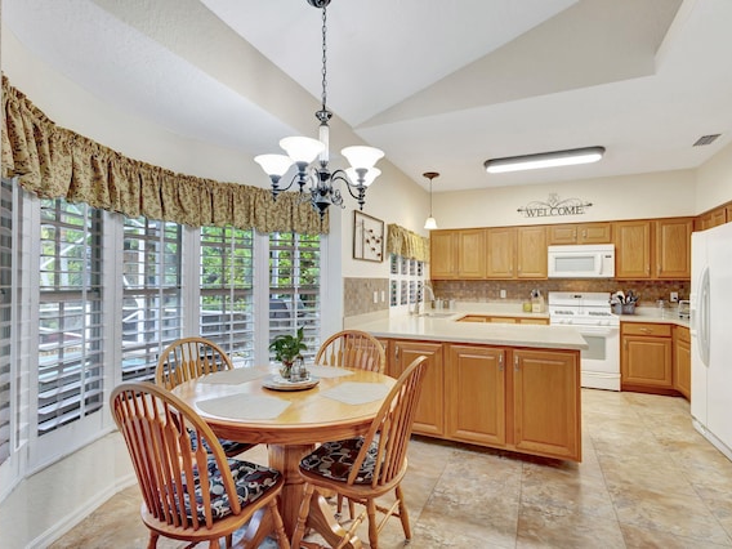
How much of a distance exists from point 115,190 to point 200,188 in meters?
0.62

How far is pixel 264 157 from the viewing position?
81.0 inches

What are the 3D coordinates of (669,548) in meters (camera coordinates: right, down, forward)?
(1.45, 1.31, 1.90)

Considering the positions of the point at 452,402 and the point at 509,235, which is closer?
the point at 452,402

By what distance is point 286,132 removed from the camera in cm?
273

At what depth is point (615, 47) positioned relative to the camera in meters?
2.53

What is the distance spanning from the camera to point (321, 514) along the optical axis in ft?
6.04

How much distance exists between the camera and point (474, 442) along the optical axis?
9.61 feet

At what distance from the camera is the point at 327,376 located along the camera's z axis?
220cm

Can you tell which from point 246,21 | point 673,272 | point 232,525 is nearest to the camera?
point 232,525

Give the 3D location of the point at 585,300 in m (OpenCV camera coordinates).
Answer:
(2.83, 0.34, 5.13)

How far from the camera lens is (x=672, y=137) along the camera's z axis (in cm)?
361

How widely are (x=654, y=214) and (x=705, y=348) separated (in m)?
2.28

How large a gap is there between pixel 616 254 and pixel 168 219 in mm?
5009

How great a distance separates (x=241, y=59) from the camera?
2.24m

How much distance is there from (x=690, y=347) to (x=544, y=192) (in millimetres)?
2443

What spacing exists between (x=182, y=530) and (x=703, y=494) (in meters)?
2.89

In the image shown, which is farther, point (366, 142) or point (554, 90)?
point (366, 142)

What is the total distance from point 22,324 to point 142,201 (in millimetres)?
924

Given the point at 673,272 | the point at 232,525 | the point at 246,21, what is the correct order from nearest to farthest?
the point at 232,525
the point at 246,21
the point at 673,272

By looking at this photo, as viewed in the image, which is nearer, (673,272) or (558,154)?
(558,154)

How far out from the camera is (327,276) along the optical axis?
11.3 feet

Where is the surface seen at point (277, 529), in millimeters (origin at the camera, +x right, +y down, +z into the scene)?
(-357, 1029, 1594)
